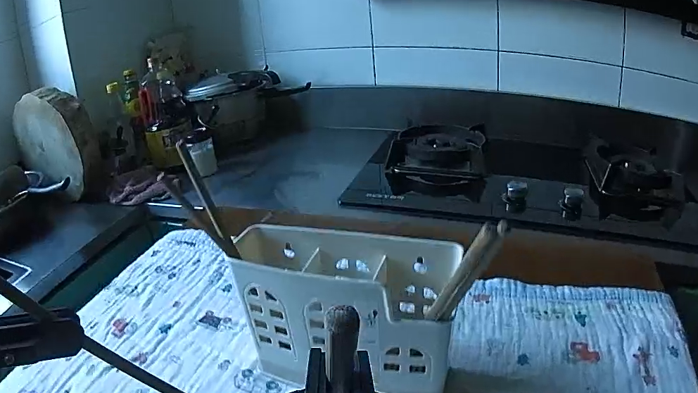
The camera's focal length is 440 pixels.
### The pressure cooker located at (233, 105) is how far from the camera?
106.5 cm

